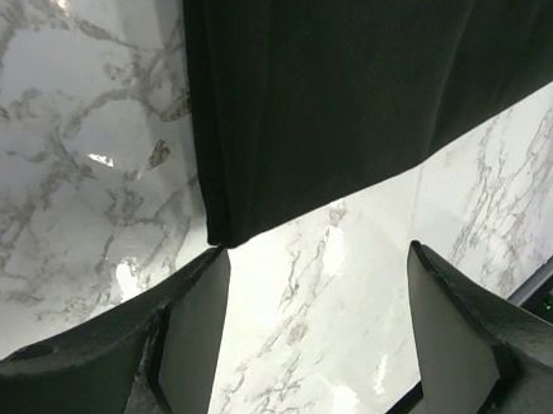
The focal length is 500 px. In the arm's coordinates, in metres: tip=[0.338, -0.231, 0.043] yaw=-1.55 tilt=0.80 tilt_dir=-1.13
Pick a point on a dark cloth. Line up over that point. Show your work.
Dark cloth: at (362, 23)
Spot straight below the gripper: (271, 225)
Offset right in the image ≈ 0.031 m
Offset up in the image ≈ 0.060 m
Image right, in the arm's axes = (cos(yaw), sin(yaw)) = (cos(-1.55), sin(-1.55)) = (0.021, -1.000)
Image up, in the arm's axes = (-sin(yaw), cos(yaw)) = (1.000, 0.021)
Move = offset right × image right + offset up × image up = 0.031 × (0.021, -1.000) + 0.060 × (1.000, 0.021) = (0.061, -0.030) m
Goal = tip + move = (0.338, -0.231) + (0.061, -0.030) = (0.399, -0.261) m
Distance to move = √(0.061² + (-0.030)²) = 0.068 m
Lined up already (within 0.02 m)? 0.068 ≥ 0.02, so no
